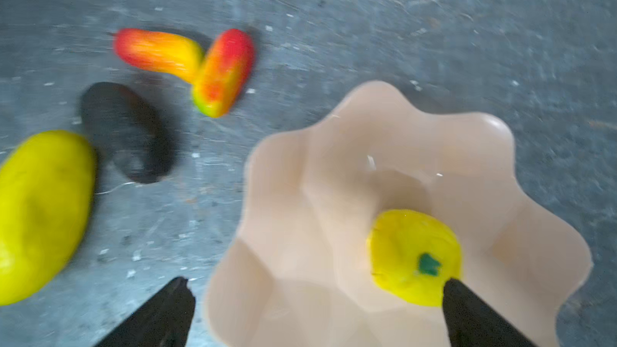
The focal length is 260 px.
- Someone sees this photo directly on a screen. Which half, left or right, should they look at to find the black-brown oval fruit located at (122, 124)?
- Left.
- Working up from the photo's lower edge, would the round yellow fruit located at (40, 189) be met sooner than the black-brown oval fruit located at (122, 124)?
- Yes.
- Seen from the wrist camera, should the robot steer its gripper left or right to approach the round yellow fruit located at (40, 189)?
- Left.
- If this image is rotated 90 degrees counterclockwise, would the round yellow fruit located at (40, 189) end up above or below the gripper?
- Below.
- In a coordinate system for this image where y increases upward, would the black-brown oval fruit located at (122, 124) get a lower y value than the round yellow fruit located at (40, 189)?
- No.
